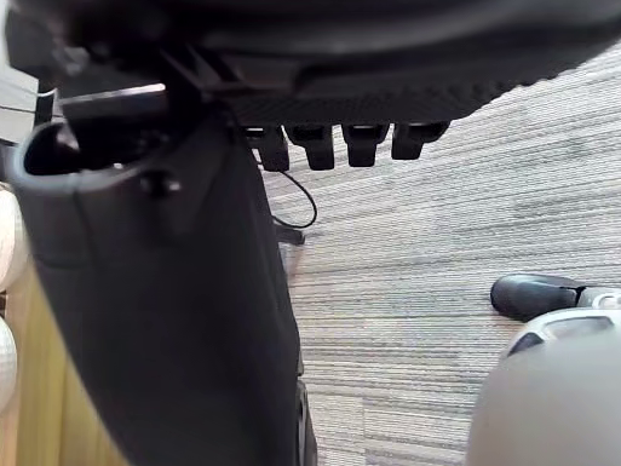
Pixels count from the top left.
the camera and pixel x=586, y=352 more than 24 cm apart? Nope.
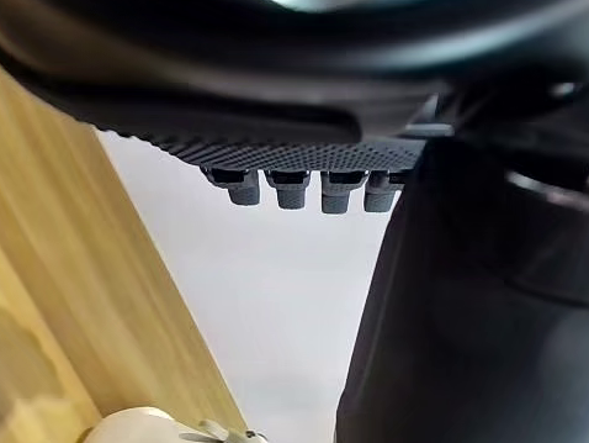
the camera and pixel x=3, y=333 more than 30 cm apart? Nope.
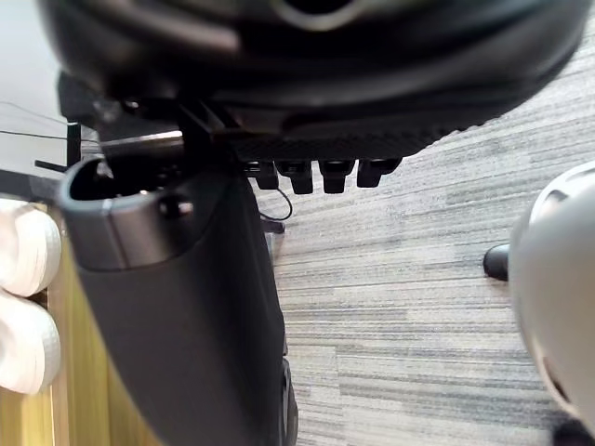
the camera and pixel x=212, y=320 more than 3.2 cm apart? Yep.
